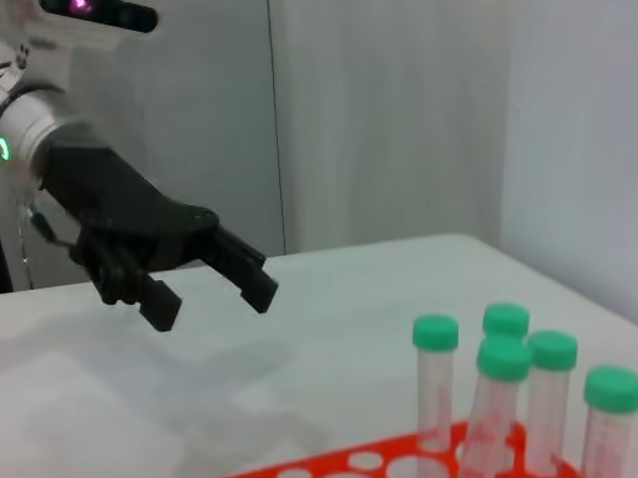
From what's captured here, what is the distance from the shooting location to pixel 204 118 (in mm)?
1793

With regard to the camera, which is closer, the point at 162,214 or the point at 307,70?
the point at 162,214

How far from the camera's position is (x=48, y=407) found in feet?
1.772

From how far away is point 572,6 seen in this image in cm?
69.8

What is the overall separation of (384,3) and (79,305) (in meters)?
0.655

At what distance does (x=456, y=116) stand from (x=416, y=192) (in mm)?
172

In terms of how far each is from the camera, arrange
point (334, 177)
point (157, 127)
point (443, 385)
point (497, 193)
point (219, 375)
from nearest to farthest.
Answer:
1. point (443, 385)
2. point (219, 375)
3. point (497, 193)
4. point (334, 177)
5. point (157, 127)

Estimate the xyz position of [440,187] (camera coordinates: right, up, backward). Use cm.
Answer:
(16.6, 7.0, -101.9)

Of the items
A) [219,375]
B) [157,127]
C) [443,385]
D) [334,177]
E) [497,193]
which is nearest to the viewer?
[443,385]

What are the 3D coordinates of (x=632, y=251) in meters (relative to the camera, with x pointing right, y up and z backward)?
(0.275, -0.011, -0.664)

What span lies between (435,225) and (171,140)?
0.948 m

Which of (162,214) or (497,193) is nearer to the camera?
(162,214)

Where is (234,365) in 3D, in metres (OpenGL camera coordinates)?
(-0.068, -0.102, -0.597)

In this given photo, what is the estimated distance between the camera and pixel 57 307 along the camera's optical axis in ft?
2.352

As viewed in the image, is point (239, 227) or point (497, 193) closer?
point (497, 193)

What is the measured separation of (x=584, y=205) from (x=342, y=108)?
0.689m

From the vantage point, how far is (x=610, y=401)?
0.960ft

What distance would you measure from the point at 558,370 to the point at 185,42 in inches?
61.47

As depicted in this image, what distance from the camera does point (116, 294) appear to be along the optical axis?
1.293 ft

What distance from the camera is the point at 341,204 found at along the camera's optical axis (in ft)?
4.673

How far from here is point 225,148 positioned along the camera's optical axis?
71.48 inches

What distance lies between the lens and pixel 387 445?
14.54 inches

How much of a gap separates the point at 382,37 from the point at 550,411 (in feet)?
2.911
